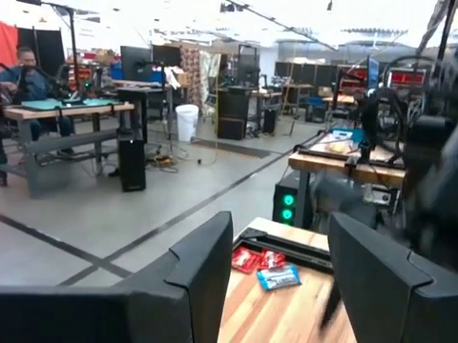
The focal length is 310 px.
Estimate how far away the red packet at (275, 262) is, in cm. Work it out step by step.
Real span ≈ 5.9 cm
Endpoints: (261, 259), (285, 264)
Span in pixels = sqrt((285 - 261)^2 + (264 - 259)^2) = 25 px
Distance = focal length * real span / span in pixels = 310 * 5.9 / 25 = 73.2 cm
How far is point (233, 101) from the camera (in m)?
5.887
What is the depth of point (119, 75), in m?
4.418
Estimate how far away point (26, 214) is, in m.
2.817
